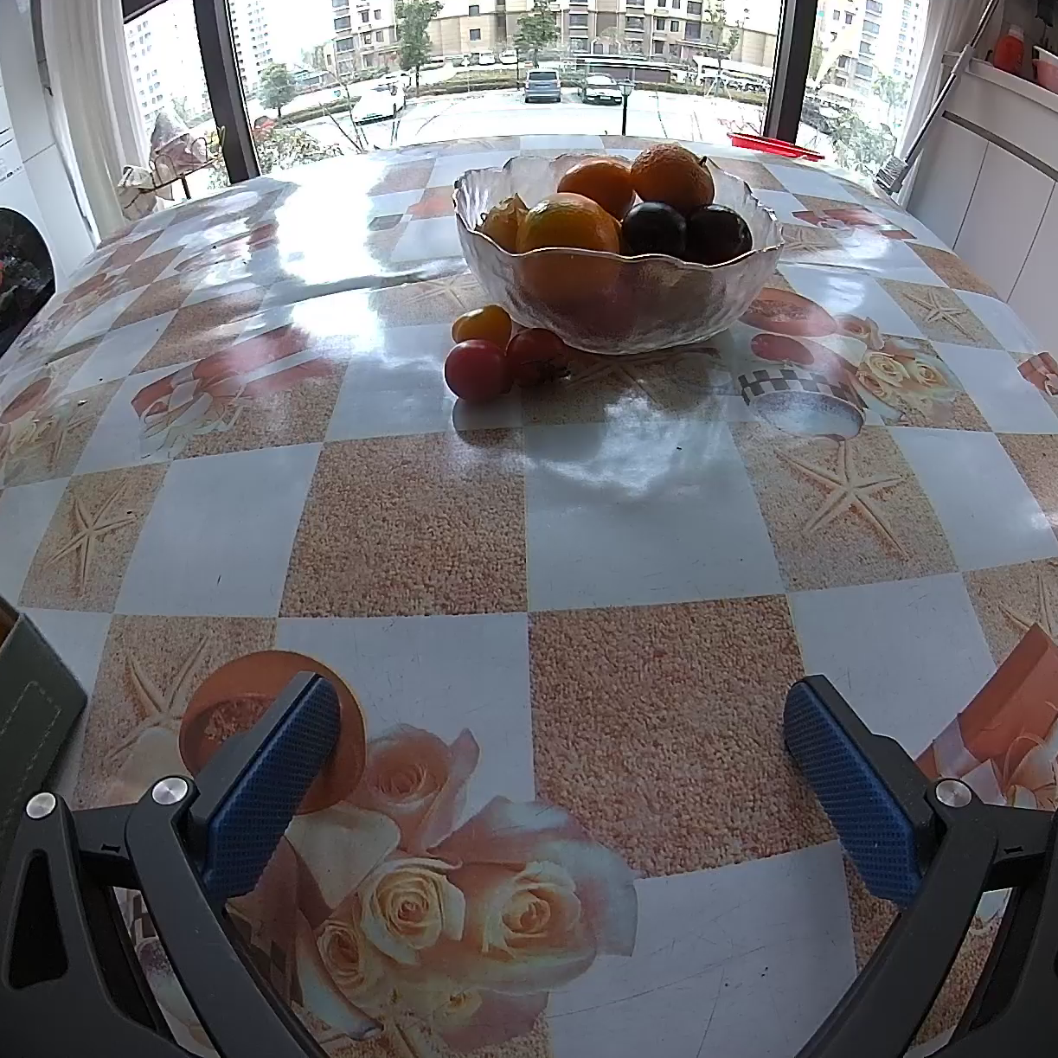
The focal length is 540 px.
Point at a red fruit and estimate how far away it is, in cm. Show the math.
Location: (474, 368)
Opposite edges: (445, 375), (509, 366)
Size in pixels = √((509 − 445)² + (375 − 366)²) = 65 px
True size ≈ 2.1 cm
Distance from the camera = focal length × true size / size in pixels = 540 × 2.1 / 65 = 17.4 cm
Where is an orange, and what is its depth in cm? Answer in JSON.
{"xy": [604, 177], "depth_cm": 18.9}
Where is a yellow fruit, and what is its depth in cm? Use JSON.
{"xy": [565, 220], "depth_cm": 14.9}
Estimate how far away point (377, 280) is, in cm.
22.6
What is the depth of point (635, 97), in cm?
208.7
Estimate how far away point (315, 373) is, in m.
0.184
